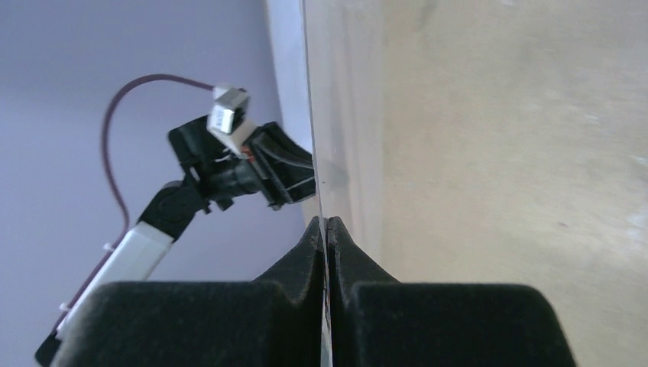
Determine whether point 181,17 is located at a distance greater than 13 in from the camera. Yes
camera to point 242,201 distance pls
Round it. 0.80 m
